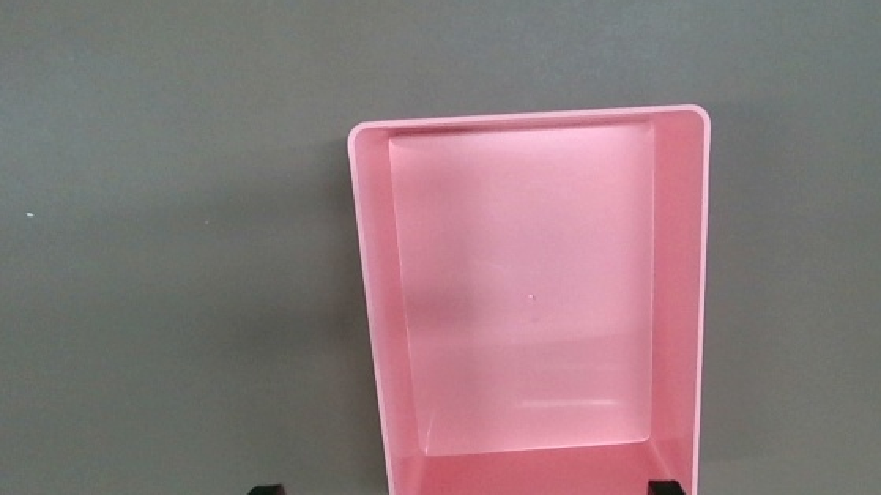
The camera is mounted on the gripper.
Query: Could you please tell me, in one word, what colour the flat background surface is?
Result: Grey
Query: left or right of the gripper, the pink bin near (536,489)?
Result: right
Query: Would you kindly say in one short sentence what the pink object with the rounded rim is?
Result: It is an empty, open-topped plastic bin.
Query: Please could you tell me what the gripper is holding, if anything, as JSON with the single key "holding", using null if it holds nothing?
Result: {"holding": null}
